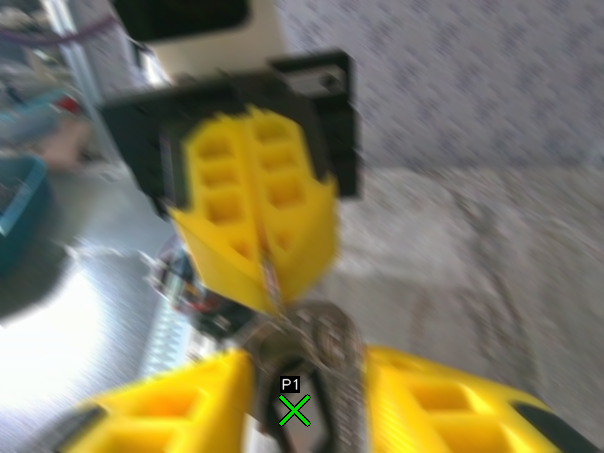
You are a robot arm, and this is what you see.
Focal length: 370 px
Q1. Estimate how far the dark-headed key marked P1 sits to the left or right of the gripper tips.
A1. left: 0.3 cm

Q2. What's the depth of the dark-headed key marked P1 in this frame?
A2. around 10.7 cm

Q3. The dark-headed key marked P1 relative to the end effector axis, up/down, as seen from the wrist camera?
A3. down: 2.2 cm

